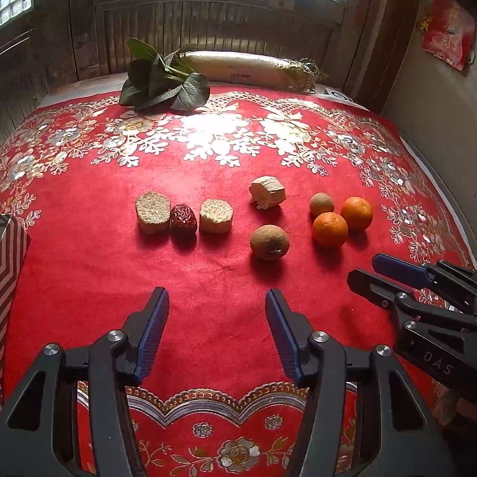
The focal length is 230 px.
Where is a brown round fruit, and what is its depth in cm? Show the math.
Pixel: (269, 240)
Edges: (250, 242), (289, 242)
Apparent span = 289 - 250 = 39 px
Physical span: about 2.9 cm
Distance from the camera = focal length * physical span / apparent span = 230 * 2.9 / 39 = 17.1 cm
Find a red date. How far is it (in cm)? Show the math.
Pixel: (183, 219)
Edges: (170, 219), (196, 219)
Apparent span = 196 - 170 = 26 px
Physical span: about 2.0 cm
Distance from the camera = focal length * physical span / apparent span = 230 * 2.0 / 26 = 17.7 cm
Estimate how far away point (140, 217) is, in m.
0.164
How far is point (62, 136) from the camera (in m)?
0.252
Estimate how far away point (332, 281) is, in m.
0.165
